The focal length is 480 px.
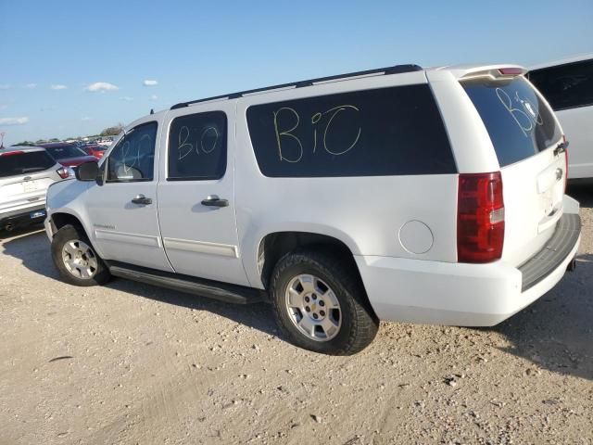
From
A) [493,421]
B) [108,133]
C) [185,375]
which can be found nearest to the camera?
[493,421]

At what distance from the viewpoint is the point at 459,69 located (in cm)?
286

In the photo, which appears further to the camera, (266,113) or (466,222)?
(266,113)

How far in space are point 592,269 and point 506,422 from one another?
251 cm

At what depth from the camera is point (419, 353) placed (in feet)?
11.3

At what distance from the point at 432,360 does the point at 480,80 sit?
1.88 meters

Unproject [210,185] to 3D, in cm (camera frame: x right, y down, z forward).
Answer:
(-68, -29, 382)

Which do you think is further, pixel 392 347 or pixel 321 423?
pixel 392 347

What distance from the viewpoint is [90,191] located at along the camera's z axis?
5039mm

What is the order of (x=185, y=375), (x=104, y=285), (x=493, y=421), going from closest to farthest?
(x=493, y=421), (x=185, y=375), (x=104, y=285)

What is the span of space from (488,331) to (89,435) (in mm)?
2826

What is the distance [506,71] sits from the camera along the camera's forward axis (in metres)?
3.08

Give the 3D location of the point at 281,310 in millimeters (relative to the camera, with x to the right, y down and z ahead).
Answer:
(-115, 659, 3625)

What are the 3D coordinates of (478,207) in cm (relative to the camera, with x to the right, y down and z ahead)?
(99, -8, 261)

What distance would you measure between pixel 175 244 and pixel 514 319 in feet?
9.36

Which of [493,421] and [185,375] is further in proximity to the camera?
[185,375]

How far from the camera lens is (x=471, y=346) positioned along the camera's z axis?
3.44m

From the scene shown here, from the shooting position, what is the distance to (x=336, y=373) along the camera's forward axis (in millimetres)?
3277

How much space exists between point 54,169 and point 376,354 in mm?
7615

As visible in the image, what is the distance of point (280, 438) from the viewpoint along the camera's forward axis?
270cm

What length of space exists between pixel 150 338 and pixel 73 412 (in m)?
1.01

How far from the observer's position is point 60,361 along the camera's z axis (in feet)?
12.9

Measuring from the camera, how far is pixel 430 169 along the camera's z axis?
276 cm
